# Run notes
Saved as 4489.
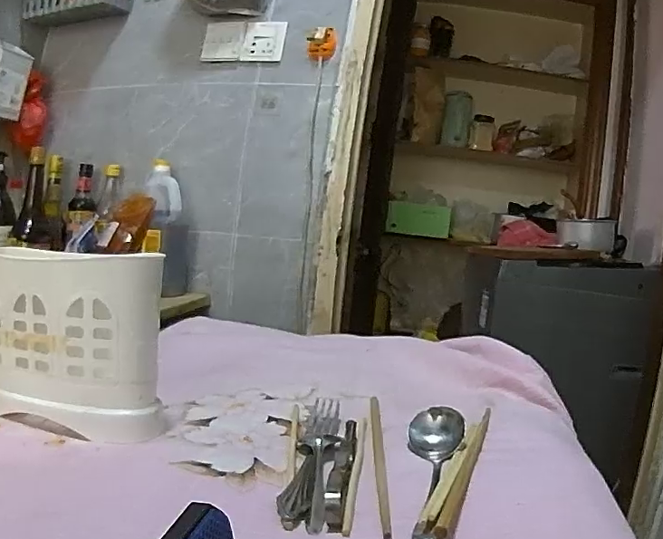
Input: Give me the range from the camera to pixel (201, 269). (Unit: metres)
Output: Approx. 1.09m.
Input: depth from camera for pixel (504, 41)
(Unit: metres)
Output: Approx. 2.23m.
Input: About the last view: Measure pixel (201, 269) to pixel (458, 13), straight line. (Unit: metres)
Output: Approx. 1.81m.
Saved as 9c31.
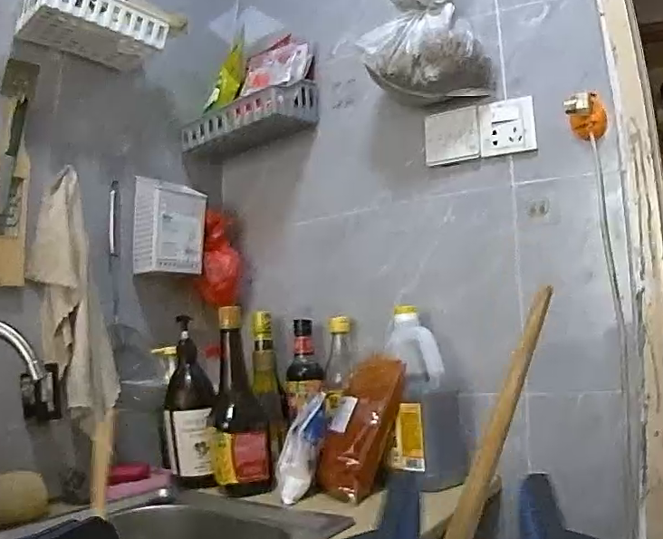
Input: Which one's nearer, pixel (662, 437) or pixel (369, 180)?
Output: Pixel (662, 437).
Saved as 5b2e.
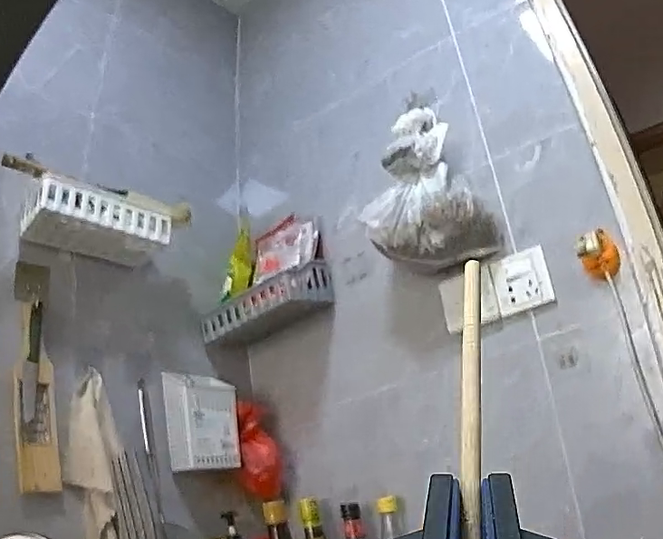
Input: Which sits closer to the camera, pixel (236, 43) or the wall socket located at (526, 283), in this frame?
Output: The wall socket located at (526, 283).
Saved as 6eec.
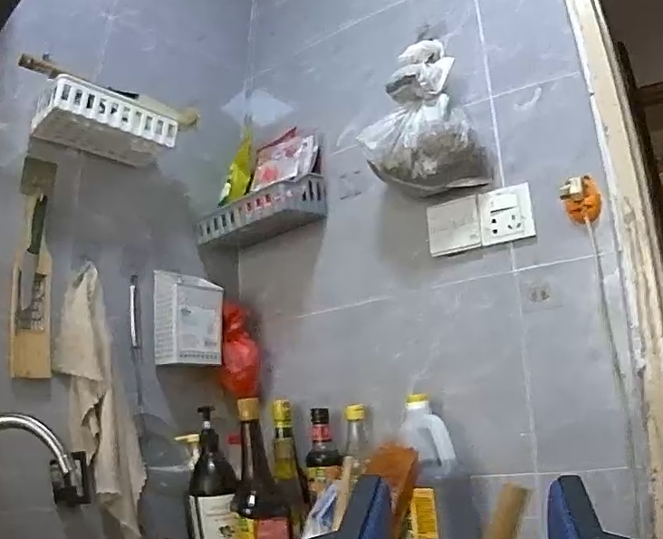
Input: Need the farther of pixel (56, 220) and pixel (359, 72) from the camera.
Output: Pixel (359, 72).
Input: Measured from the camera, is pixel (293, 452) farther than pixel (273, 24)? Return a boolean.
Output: False
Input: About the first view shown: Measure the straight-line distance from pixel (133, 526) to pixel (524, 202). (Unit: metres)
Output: Approx. 2.22m.
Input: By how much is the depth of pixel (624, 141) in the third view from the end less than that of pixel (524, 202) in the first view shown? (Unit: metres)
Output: 1.57m.
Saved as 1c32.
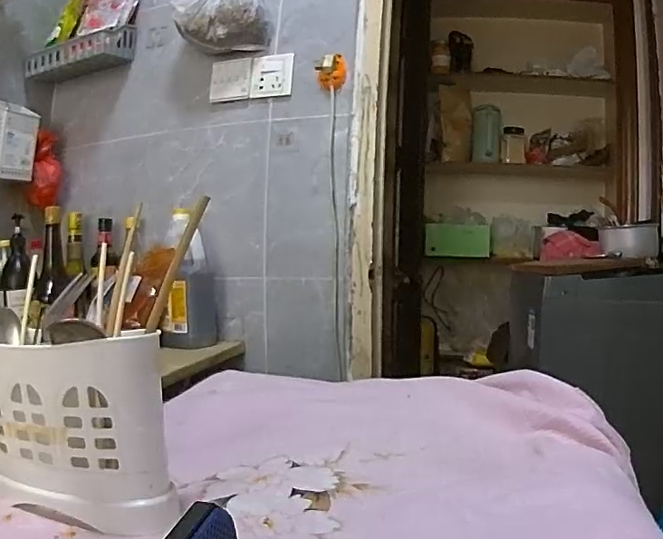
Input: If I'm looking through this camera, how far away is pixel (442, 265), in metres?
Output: Approx. 2.23m.
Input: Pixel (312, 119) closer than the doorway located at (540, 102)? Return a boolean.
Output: True
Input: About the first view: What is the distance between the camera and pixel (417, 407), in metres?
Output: Approx. 0.48m.
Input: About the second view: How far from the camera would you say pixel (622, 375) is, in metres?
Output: Approx. 0.64m.
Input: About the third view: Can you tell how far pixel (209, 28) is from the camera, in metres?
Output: Approx. 1.40m.
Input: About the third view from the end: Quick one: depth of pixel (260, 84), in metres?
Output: Approx. 1.32m.
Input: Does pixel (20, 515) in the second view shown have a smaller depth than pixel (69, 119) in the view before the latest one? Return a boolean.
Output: True
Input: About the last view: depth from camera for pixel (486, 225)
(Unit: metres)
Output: Approx. 2.21m.
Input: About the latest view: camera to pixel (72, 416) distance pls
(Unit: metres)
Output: Approx. 0.33m.
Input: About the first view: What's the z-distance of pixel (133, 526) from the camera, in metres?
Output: Approx. 0.26m.
